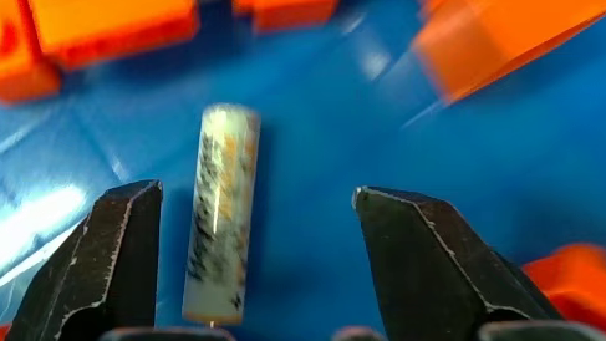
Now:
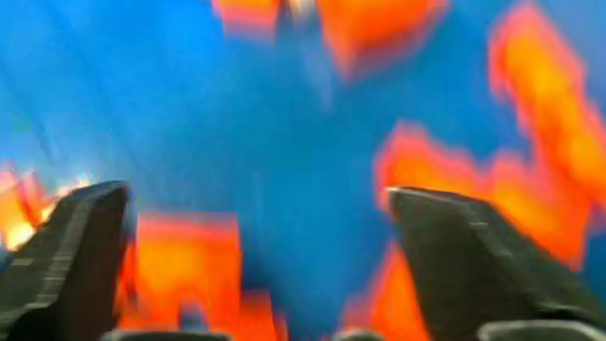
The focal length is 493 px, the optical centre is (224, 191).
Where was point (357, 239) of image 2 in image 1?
hidden
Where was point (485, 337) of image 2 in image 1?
on the gripper
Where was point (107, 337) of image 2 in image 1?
on the gripper
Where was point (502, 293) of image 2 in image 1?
on the gripper
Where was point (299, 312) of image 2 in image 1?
out of view
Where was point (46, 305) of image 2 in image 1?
on the gripper
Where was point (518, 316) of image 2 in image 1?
on the gripper
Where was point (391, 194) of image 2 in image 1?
on the gripper
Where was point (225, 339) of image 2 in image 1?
on the gripper
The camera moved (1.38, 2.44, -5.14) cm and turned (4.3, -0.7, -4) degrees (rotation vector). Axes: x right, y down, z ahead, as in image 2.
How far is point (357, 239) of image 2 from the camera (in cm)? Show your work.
Same point in image 1: hidden, so can't triangulate
Estimated depth ≈ 15.3 cm
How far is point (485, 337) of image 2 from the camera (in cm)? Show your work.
Same point in image 1: it moves with the camera, so can't triangulate
Estimated depth ≈ 5.7 cm
